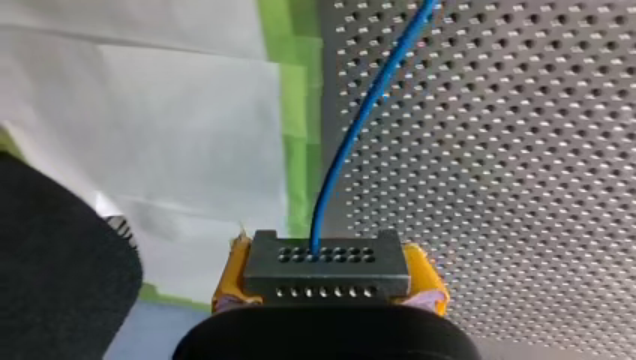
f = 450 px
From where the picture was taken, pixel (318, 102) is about 43.9cm away.
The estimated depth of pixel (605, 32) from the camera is 34.5cm.
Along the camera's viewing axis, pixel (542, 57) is 36.8cm out.
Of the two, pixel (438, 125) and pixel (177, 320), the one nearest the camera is pixel (438, 125).
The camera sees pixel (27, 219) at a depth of 58.6cm.
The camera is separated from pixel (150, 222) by 66.7cm.
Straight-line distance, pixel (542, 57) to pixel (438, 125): 10.2cm.
